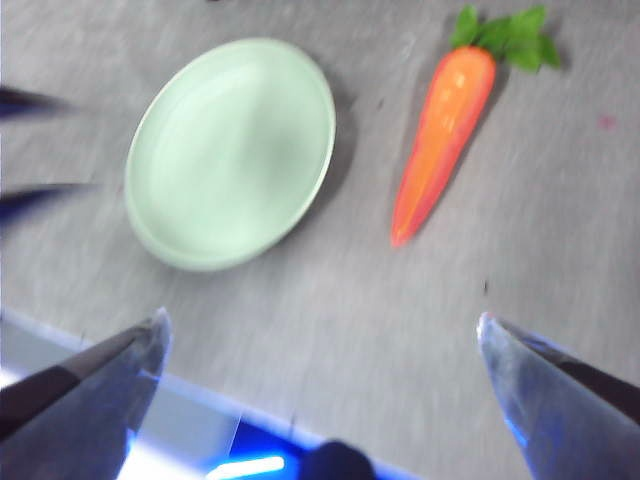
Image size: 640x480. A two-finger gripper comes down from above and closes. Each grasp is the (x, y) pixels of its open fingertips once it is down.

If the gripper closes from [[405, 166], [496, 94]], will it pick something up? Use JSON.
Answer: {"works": false, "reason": "finger_hits_object"}

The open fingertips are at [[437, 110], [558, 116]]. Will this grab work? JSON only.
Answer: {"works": false, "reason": "finger_hits_object"}

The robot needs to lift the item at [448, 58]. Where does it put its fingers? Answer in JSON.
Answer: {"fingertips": [[402, 145], [473, 166]]}

